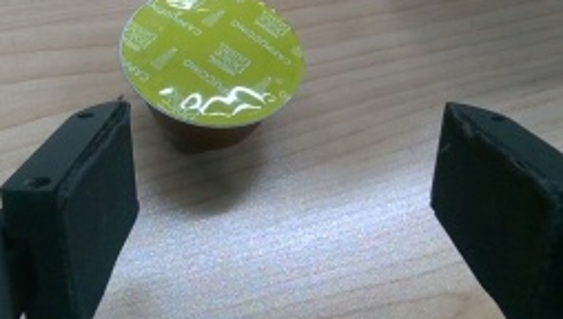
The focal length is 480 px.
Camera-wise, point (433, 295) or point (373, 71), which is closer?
Comparing point (433, 295) and point (373, 71), the smaller distance from the camera belongs to point (433, 295).
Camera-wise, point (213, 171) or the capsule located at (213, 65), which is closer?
Comparing point (213, 171) and the capsule located at (213, 65), the smaller distance from the camera belongs to the capsule located at (213, 65).
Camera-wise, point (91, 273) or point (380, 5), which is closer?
Comparing point (91, 273) and point (380, 5), the smaller distance from the camera belongs to point (91, 273).
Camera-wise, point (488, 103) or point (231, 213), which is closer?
Comparing point (488, 103) and point (231, 213), the smaller distance from the camera belongs to point (231, 213).
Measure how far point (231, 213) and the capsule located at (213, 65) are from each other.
Point (231, 213) and the capsule located at (213, 65) are 1.9 inches apart.
